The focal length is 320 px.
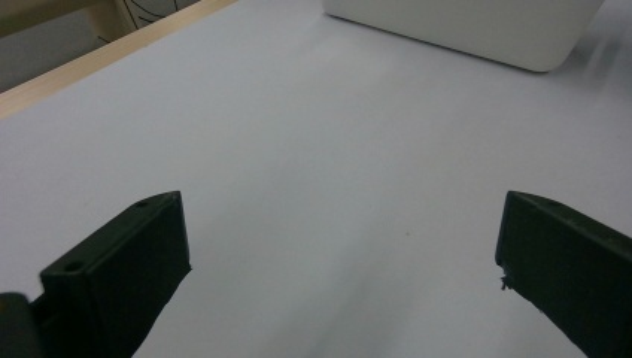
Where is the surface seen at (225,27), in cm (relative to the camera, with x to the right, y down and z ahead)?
(-11.1, -18.7, 39.7)

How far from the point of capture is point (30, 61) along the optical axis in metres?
1.66

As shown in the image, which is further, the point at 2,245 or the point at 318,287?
the point at 2,245

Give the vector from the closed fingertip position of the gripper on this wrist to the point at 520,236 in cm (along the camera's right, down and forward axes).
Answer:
(4.4, 0.8, -2.9)

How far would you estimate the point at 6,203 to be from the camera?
227 mm

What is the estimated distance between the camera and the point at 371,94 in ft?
0.97

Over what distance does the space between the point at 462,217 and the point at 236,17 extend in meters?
0.37

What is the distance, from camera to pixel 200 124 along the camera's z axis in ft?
0.91

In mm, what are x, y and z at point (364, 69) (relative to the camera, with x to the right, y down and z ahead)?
(49, -111, 325)

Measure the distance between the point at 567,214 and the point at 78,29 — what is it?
2203mm

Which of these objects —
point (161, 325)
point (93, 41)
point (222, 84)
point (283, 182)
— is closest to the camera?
point (161, 325)

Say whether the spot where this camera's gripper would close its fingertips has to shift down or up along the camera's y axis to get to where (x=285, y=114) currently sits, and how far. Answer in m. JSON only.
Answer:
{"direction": "up", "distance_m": 0.065}

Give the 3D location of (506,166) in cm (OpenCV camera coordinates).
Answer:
(13.8, -1.0, 23.4)

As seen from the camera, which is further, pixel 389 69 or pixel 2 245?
pixel 389 69

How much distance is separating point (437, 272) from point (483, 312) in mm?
30

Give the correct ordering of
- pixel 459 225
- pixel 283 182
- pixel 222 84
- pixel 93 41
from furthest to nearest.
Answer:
pixel 93 41
pixel 222 84
pixel 283 182
pixel 459 225

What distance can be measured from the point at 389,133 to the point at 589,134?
0.507 ft

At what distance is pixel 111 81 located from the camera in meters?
0.33

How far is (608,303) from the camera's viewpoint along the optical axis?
0.06 metres

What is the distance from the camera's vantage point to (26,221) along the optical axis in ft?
0.71

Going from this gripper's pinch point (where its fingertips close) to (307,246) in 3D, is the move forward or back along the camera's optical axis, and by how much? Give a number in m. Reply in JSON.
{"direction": "forward", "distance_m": 0.085}

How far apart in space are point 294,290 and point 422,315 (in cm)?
7.0

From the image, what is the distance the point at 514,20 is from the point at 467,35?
0.135 ft

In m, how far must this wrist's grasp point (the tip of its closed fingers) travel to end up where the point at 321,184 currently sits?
0.12

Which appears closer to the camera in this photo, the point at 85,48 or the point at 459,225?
the point at 459,225

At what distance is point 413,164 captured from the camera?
0.784 ft

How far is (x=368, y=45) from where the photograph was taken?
35.4 centimetres
